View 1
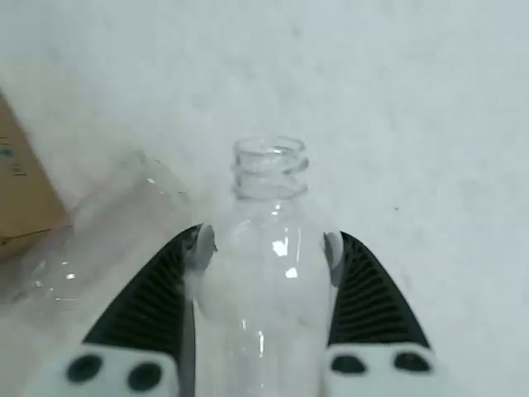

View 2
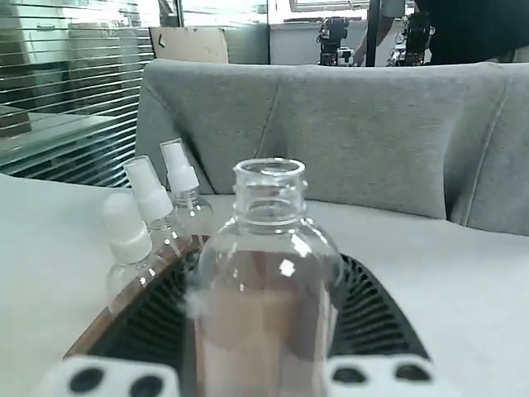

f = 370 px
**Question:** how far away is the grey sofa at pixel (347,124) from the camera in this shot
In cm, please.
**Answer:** 46.0 centimetres

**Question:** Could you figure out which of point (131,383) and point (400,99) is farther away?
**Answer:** point (400,99)

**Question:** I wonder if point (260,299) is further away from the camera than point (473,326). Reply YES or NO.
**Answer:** NO

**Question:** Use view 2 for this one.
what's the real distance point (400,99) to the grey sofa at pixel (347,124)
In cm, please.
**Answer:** 6.6 centimetres

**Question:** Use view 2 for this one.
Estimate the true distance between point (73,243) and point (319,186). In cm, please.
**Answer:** 32.6 centimetres

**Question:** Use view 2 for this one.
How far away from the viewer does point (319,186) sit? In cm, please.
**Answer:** 52.9 centimetres

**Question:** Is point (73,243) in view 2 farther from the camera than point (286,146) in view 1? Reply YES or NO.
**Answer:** YES

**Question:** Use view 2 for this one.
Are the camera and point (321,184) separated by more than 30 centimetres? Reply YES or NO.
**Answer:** YES

